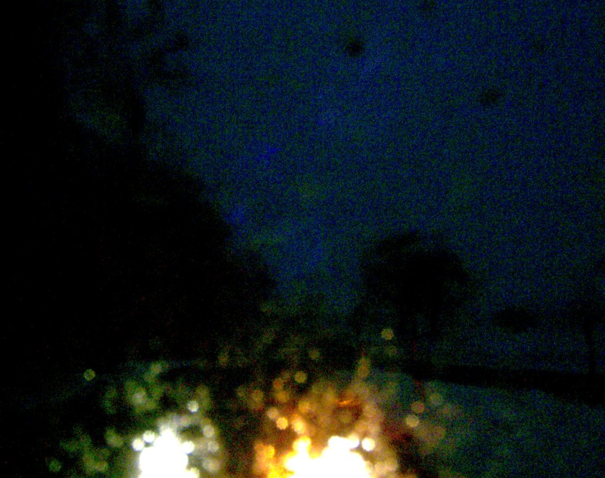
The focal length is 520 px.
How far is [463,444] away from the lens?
23.4ft

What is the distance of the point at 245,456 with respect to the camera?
3558mm

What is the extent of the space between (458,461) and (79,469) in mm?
4935

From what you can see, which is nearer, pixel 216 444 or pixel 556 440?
pixel 216 444

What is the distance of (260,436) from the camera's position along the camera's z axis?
157 inches

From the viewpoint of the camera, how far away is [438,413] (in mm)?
9731

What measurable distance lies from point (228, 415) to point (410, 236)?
48471 millimetres

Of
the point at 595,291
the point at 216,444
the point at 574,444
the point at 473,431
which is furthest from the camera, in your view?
the point at 595,291

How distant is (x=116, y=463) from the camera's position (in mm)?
6719

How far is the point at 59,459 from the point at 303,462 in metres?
5.18

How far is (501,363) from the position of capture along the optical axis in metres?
27.8

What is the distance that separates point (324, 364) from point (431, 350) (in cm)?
1058

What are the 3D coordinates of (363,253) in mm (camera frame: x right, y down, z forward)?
(5826, 1574, 55021)

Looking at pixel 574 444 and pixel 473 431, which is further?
pixel 473 431

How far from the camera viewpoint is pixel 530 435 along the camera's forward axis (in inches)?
298

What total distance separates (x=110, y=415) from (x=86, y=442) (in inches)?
97.7

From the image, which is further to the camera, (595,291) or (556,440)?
(595,291)

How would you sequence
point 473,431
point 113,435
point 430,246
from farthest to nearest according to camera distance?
point 430,246 > point 113,435 > point 473,431

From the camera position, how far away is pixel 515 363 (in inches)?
1068

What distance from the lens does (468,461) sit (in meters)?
6.55

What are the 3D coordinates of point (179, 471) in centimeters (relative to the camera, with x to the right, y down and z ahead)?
(-86, 163, 345)

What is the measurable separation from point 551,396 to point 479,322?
14437mm

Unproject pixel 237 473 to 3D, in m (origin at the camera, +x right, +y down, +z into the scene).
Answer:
(-0.43, 1.61, 3.41)
